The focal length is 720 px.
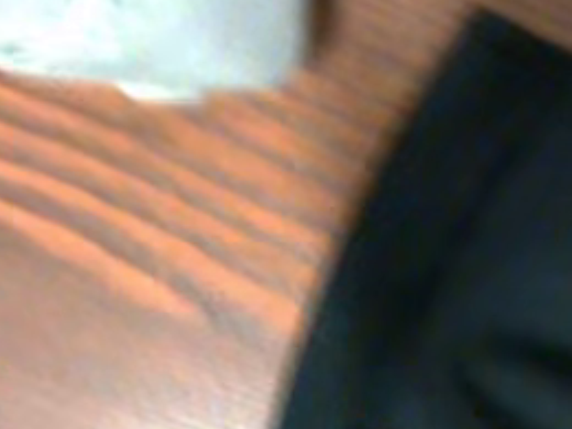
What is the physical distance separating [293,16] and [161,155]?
5.9 cm

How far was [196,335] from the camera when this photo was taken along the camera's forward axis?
20.7 centimetres

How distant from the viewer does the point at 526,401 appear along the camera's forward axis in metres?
0.195

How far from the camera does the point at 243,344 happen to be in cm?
20.6

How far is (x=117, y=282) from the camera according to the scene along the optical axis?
0.693ft

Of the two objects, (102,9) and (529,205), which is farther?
(529,205)

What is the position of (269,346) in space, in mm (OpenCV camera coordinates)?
(-4, 37, 205)

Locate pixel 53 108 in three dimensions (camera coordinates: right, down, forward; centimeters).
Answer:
(-6.3, -3.0, 21.9)

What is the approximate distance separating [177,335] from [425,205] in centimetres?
7.8

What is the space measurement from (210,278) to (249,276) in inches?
0.43

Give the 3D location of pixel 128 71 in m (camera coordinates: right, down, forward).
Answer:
(-0.034, -0.032, 0.171)

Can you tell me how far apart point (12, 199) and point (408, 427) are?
0.127 m

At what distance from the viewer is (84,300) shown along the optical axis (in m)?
0.212

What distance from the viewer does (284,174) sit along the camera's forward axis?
21.0cm

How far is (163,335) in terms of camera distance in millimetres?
208

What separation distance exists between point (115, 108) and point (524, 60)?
0.394 feet

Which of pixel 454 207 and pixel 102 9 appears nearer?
pixel 102 9

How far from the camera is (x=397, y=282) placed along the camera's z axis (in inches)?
8.00

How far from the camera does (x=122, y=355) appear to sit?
20.9 centimetres

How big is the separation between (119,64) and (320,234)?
0.071 m

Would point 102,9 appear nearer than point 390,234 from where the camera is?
Yes
